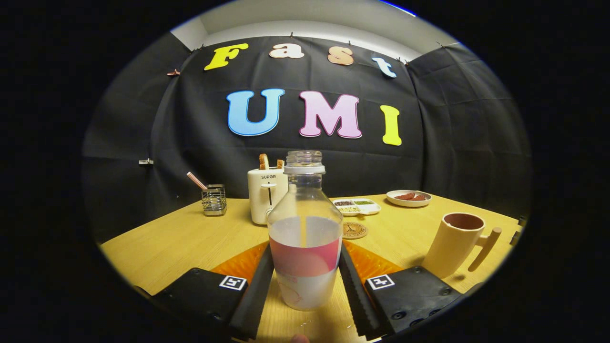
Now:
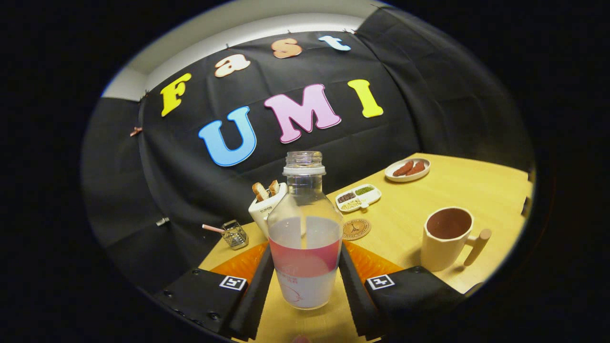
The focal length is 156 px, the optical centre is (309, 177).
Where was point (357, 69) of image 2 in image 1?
[394, 97]
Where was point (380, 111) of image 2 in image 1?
[398, 142]
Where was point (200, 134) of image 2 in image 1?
[228, 97]
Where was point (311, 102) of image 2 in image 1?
[342, 110]
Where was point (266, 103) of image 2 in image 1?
[301, 94]
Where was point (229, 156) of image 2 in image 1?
[245, 126]
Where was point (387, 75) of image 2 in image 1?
[417, 113]
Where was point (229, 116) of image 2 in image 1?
[264, 92]
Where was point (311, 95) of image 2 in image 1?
[344, 103]
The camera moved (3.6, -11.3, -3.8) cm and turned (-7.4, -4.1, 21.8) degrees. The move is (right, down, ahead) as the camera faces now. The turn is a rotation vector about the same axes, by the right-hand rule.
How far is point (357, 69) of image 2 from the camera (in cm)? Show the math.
Match in image 1: (394, 97)
Lens distortion: too large to triangulate
Depth by eye ≈ 78.0 cm
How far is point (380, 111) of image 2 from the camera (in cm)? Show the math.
Match in image 1: (398, 142)
Lens distortion: too large to triangulate
Depth by eye ≈ 84.6 cm
